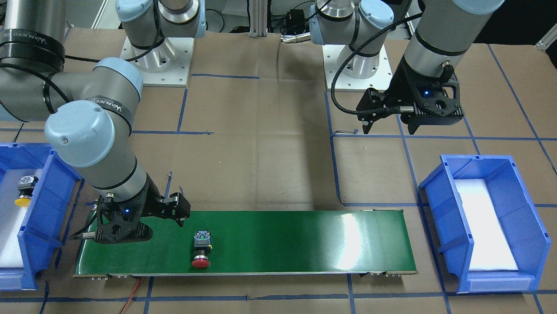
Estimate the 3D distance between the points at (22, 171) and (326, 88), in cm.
95.2
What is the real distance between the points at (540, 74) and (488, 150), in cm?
49.1
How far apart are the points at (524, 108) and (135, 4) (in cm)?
134.0
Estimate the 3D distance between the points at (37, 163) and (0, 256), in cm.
23.9
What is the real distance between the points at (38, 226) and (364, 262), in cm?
77.1
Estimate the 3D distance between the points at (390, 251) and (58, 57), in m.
0.778
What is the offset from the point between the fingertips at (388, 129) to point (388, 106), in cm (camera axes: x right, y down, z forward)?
-2.6, -3.3, -7.4
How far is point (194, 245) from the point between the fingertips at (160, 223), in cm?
11.0
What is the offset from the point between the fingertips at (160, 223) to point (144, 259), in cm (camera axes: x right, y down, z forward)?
-6.0, 9.5, 5.8
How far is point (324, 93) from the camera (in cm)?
107.2
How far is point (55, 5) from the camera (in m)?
0.488
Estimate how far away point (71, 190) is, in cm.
83.6
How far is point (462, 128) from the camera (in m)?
1.032
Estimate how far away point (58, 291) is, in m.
0.721
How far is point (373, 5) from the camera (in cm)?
94.3
